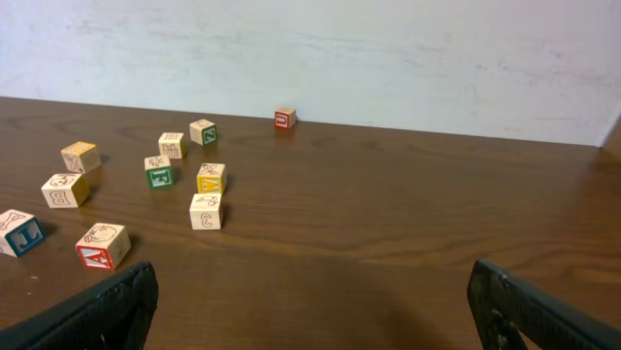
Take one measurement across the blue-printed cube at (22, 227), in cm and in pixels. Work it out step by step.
Actual span ≈ 4.1 cm
Edges: (22, 212), (22, 255)
Span in the image = 255 − 212 = 43 px
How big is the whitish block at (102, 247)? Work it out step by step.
Actual span ≈ 4.1 cm
Edges: (101, 269), (105, 223)
Span in the image = √((105 − 101)² + (269 − 223)²) = 46 px
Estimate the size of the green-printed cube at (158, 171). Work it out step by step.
Actual span ≈ 3.8 cm
Edges: (156, 157), (161, 186)
Span in the image = √((161 − 156)² + (186 − 157)²) = 29 px
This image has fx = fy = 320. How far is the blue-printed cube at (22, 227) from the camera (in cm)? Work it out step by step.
Distance from the camera = focal length × actual span ÷ span in the image = 320 × 4.1 ÷ 43 = 30.5 cm
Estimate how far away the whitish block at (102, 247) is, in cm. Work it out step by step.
Distance from the camera = focal length × actual span ÷ span in the image = 320 × 4.1 ÷ 46 = 28.5 cm
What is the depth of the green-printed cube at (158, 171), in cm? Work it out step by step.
Distance from the camera = focal length × actual span ÷ span in the image = 320 × 3.8 ÷ 29 = 41.9 cm
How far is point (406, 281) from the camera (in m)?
0.304
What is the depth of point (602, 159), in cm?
56.4
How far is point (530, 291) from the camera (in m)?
0.072
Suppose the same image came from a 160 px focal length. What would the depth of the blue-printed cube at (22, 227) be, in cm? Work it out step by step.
Distance from the camera = focal length × actual span ÷ span in the image = 160 × 4.1 ÷ 43 = 15.3 cm
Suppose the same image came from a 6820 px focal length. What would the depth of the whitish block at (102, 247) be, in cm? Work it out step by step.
Distance from the camera = focal length × actual span ÷ span in the image = 6820 × 4.1 ÷ 46 = 607.9 cm
